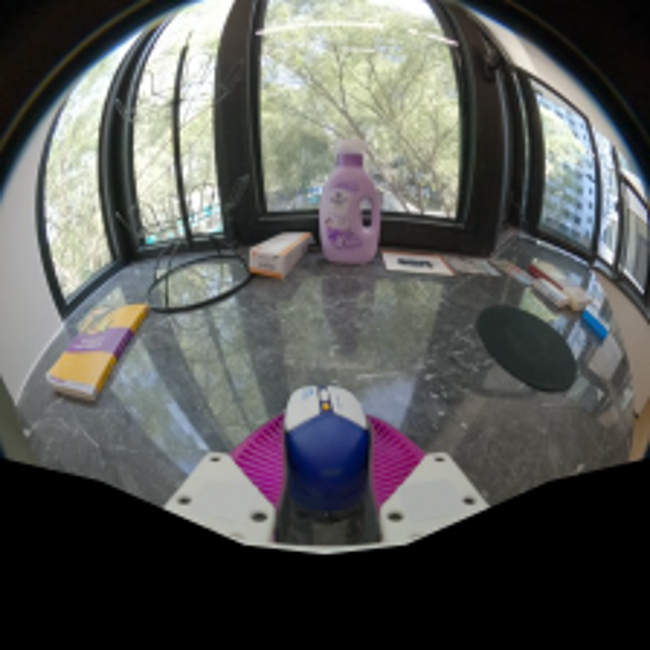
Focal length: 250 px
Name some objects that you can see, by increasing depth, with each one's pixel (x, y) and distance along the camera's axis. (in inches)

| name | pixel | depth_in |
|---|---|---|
| white and orange box | [277, 256] | 18.4 |
| purple detergent bottle | [340, 233] | 19.8 |
| black wire basket | [140, 221] | 25.6 |

